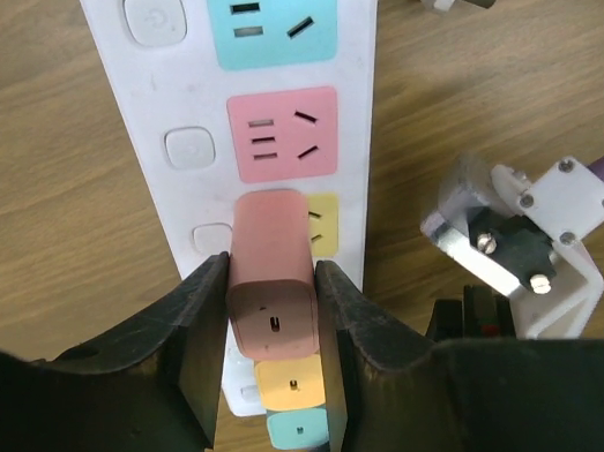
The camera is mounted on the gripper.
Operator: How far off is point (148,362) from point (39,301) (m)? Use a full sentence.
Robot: The segment joining point (39,301) and point (148,362) has a length of 0.250 m.
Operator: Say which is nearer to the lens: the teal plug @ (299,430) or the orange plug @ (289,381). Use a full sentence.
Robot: When the teal plug @ (299,430) and the orange plug @ (289,381) are compared by distance to the camera, the closer is the orange plug.
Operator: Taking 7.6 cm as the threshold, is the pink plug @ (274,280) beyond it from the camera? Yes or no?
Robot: yes
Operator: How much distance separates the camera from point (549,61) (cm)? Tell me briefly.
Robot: Looking through the camera, point (549,61) is about 20.6 cm away.
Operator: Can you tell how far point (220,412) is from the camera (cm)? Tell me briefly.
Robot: The range from the camera to point (220,412) is 33.2 cm.
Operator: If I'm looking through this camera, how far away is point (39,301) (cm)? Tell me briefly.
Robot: The camera sees point (39,301) at a depth of 27.4 cm.
